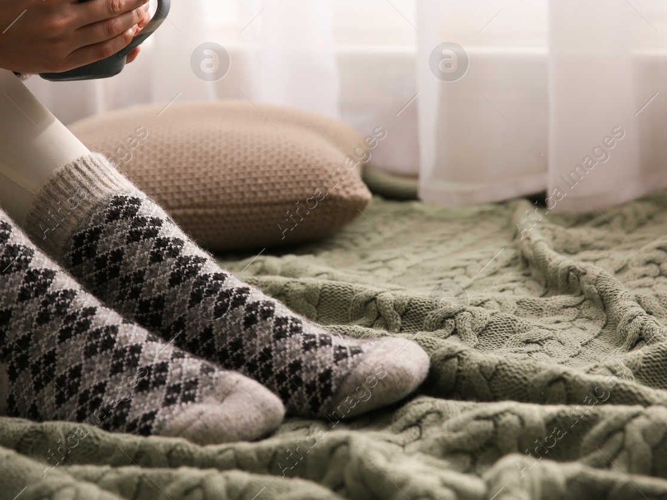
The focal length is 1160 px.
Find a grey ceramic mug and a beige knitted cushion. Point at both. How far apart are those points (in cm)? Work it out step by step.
Grey ceramic mug: pixel (121, 55), depth ≈ 100.3 cm
Beige knitted cushion: pixel (238, 169), depth ≈ 128.1 cm
Gap across the image ≈ 12.5 cm
Depth gap = 128.1 - 100.3 = 27.8 cm
Total distance = √(gap across the image² + depth gap²) = √(12.5² + 27.8²) = 30.5 cm
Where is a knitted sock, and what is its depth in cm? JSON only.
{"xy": [209, 297], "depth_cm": 92.7}
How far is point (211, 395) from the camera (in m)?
0.857
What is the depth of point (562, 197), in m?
1.418
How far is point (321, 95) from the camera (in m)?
1.595
